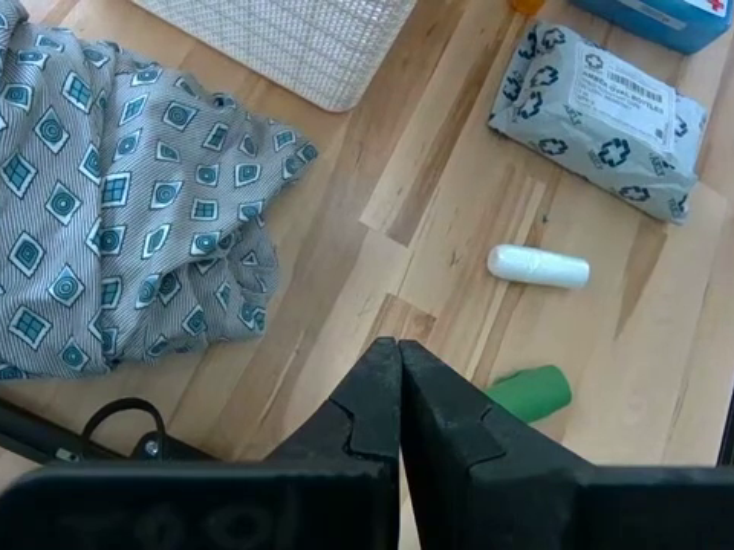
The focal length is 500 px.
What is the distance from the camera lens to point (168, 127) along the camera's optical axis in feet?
0.96

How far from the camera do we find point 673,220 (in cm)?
43.5

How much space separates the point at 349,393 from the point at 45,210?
247mm

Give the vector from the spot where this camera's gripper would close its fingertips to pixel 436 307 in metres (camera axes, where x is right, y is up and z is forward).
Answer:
(0.046, -0.006, 0.276)

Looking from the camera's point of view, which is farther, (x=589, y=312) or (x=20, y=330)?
(x=589, y=312)

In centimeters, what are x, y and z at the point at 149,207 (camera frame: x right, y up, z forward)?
(-12.2, 3.8, 27.4)

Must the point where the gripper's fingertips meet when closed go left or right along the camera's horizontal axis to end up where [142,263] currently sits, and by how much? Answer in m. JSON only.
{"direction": "left", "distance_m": 0.130}

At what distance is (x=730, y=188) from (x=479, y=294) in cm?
29.2

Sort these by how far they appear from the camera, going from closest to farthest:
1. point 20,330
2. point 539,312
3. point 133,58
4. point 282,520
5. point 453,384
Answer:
point 282,520, point 453,384, point 20,330, point 133,58, point 539,312

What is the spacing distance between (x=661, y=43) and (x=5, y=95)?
0.56 m

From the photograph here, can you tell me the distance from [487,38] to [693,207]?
0.814 feet

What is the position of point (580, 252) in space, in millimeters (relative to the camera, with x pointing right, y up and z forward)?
(182, 19, 426)

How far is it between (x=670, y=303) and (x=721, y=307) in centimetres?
5.5

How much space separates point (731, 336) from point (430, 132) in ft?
1.07

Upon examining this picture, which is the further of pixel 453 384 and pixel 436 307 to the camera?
pixel 436 307

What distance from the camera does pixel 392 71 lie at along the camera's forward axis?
1.378 ft

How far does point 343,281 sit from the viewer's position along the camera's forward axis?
0.37 meters

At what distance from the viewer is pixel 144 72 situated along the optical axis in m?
0.31

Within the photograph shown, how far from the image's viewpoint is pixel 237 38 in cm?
35.5

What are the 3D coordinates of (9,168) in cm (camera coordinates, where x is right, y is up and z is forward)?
(-18.0, 5.4, 24.4)

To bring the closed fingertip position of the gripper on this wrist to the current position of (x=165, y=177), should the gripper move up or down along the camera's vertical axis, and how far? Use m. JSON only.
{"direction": "up", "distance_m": 0.076}

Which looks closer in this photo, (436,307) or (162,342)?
(162,342)

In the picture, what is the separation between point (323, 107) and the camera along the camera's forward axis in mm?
389

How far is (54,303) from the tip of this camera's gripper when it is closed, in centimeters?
22.2

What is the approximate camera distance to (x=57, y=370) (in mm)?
267

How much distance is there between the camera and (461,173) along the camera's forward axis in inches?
16.34

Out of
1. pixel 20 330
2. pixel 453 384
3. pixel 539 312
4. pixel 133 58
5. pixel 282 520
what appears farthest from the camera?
pixel 539 312
